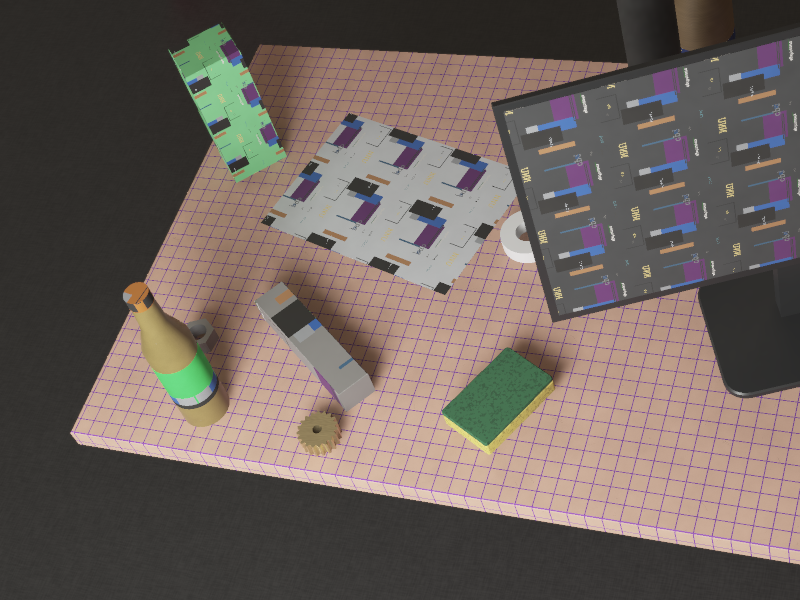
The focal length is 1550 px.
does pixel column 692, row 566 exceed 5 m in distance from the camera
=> no
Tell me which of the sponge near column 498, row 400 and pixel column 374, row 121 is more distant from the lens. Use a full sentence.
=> Seen from the camera, of the sponge near column 498, row 400 and pixel column 374, row 121 the further one is pixel column 374, row 121.
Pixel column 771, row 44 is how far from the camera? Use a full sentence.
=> Pixel column 771, row 44 appears at a camera distance of 1.40 m.
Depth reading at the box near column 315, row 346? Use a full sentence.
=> The camera is separated from the box near column 315, row 346 by 1.84 m.
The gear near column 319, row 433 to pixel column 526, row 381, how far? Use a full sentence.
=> The estimated distance from pixel column 526, row 381 to the gear near column 319, row 433 is 0.25 m.
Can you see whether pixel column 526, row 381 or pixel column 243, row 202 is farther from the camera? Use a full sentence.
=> Comparing how far pixel column 526, row 381 and pixel column 243, row 202 are from the camera, the farther is pixel column 243, row 202.
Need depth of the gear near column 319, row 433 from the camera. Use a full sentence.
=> The range from the camera to the gear near column 319, row 433 is 1.79 m.
